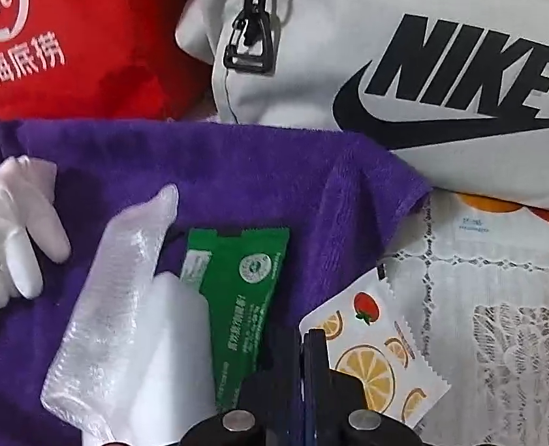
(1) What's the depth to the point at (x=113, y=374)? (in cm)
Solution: 13.6 cm.
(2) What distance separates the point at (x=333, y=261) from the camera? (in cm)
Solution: 16.3 cm.
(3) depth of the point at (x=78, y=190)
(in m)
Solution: 0.266 m.
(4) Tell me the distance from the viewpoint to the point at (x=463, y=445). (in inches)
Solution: 5.2 in.
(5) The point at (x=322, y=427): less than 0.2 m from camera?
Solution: Yes.
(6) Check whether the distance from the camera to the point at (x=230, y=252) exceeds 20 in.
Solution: No.
